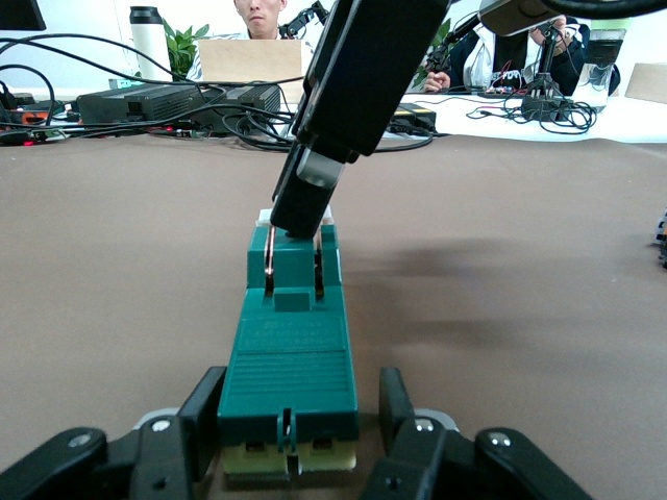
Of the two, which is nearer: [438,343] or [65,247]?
[438,343]

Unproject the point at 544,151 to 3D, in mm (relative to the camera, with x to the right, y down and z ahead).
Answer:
(283, -140, 546)

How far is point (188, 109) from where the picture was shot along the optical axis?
26.07 inches

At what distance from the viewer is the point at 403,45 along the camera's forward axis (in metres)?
0.135

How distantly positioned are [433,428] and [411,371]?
0.222 feet

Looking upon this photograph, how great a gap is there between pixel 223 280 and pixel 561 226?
0.264 metres

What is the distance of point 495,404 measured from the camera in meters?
0.163

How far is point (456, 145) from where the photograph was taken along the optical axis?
57.7 cm

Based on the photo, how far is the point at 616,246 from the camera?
29.0 centimetres

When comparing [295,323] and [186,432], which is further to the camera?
[295,323]

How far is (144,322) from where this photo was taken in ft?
0.689

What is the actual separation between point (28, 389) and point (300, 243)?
13.0 centimetres

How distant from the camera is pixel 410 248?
286 millimetres

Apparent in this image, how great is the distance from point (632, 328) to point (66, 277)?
324 millimetres

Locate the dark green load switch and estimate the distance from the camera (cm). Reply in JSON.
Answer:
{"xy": [289, 344], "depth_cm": 14.8}

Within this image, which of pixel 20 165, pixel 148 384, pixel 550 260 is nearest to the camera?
pixel 148 384

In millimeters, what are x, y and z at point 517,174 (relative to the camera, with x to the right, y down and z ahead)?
(203, -90, 450)

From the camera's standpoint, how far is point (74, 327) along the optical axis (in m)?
0.206
